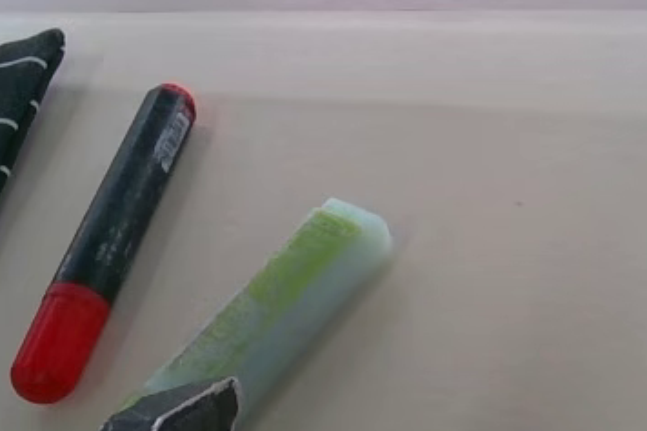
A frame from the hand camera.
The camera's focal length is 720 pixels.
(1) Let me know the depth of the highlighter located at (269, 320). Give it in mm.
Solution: 186 millimeters.
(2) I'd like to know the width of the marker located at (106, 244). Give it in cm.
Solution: 1.8 centimeters.
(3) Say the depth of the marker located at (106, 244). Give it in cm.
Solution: 21.3 centimeters.
